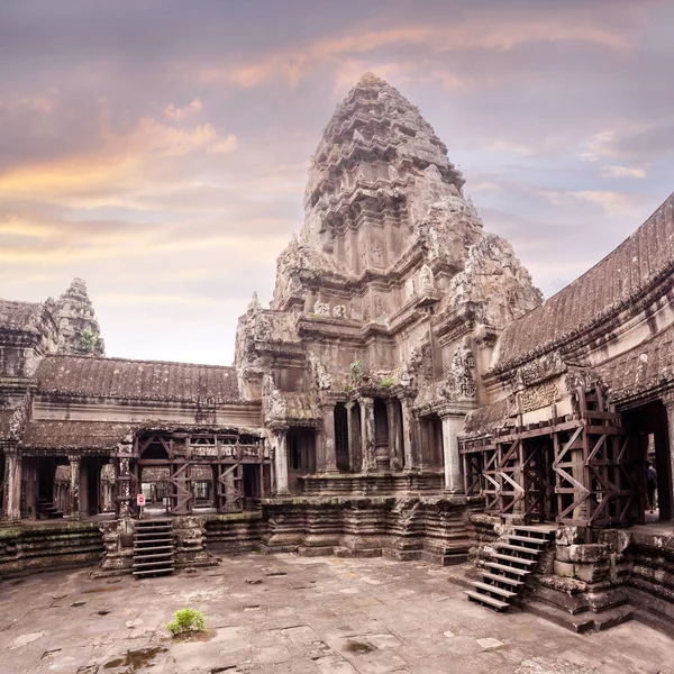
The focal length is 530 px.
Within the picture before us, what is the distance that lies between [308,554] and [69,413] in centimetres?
1076

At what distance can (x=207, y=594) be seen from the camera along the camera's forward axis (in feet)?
40.8

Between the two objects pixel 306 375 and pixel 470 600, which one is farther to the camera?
pixel 306 375

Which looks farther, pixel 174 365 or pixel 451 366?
pixel 174 365

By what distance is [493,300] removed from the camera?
787 inches

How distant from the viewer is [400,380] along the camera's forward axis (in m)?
21.2

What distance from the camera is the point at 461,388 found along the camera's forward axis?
1870cm

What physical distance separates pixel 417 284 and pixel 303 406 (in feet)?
25.5

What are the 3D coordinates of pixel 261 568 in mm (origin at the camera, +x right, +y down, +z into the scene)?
(-2223, 6801, 15469)

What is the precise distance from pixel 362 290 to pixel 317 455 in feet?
30.4

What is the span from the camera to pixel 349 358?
2552 cm

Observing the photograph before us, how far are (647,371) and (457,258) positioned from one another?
1344cm

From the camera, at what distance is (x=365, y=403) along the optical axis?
2158cm

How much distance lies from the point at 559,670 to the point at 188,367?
1971cm

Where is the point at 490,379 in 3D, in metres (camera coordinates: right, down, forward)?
(5.43, 1.49, 18.69)

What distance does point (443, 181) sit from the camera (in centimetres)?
3017

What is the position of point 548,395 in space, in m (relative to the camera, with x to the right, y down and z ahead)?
(4.81, 1.34, 11.98)

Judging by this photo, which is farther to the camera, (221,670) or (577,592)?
(577,592)

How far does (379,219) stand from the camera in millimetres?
28469

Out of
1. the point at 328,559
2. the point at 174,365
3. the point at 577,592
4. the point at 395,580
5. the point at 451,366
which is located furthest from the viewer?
the point at 174,365

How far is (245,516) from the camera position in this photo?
62.7 ft

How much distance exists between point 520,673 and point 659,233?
10.5 m

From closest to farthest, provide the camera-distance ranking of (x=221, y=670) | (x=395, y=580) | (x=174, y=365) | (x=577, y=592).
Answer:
(x=221, y=670)
(x=577, y=592)
(x=395, y=580)
(x=174, y=365)
